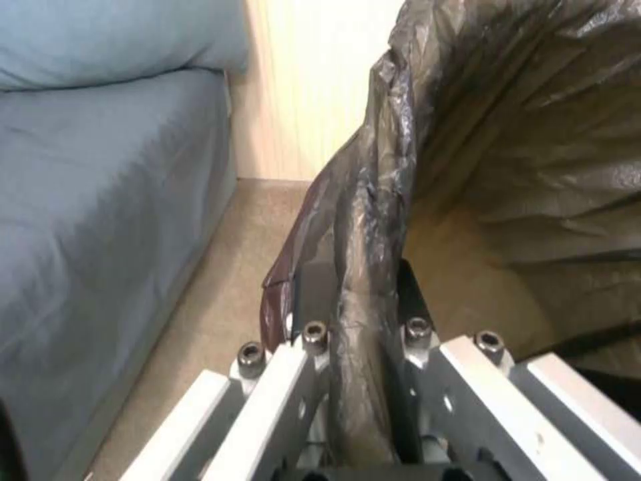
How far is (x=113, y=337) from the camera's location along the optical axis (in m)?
0.445

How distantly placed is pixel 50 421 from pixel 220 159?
48.4 centimetres

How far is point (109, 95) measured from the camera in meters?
0.623

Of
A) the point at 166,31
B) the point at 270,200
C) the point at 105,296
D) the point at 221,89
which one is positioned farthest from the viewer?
the point at 270,200

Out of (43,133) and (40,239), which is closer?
(40,239)

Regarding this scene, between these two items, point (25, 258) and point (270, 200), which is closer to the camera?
point (25, 258)

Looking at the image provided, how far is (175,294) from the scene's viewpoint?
600 mm

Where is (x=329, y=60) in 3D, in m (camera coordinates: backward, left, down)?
(-0.772, -0.022, -0.329)

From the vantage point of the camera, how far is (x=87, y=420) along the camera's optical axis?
409mm

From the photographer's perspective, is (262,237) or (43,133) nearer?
(43,133)

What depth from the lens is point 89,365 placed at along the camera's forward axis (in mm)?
407

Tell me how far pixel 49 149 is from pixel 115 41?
0.730 feet

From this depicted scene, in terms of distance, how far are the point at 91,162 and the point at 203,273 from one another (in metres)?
0.330

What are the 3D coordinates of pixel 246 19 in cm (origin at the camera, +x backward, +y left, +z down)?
(-74.9, 17.0, -39.1)

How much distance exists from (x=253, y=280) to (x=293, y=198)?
0.855ft

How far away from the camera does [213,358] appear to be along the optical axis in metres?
0.618

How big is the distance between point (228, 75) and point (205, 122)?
19.0 cm

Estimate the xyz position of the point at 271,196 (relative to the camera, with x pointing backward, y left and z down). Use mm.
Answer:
(-937, 139, -107)

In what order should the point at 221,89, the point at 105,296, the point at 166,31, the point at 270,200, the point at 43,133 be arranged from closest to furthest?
1. the point at 105,296
2. the point at 43,133
3. the point at 166,31
4. the point at 221,89
5. the point at 270,200

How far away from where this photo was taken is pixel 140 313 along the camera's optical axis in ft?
1.629

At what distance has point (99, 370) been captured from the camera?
0.423 meters

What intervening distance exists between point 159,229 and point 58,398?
0.733ft

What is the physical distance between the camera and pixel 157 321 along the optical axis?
21.83 inches
